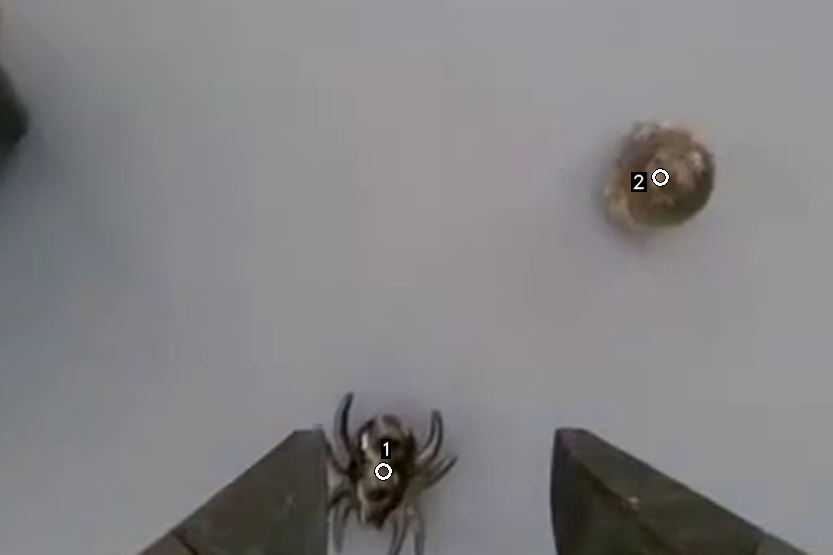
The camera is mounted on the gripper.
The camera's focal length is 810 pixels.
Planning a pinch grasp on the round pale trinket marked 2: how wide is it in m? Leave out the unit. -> 0.021
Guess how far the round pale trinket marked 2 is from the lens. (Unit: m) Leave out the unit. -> 0.156
